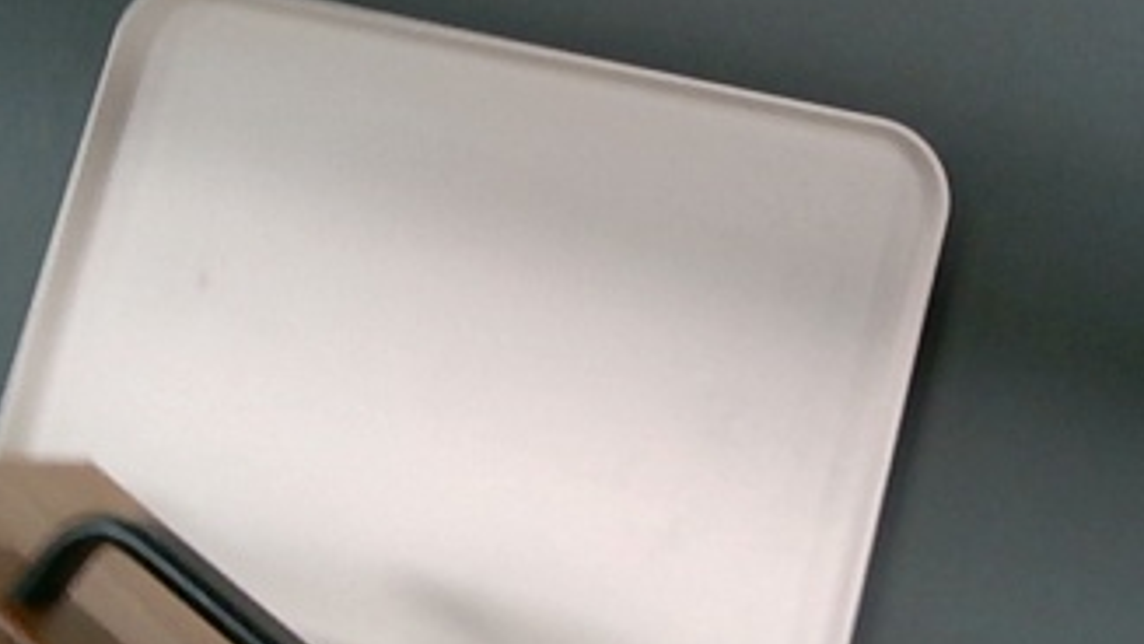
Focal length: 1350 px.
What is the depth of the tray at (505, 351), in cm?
60.6
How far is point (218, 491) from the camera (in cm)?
58.5
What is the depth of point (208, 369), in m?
0.595
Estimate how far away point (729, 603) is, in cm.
54.7
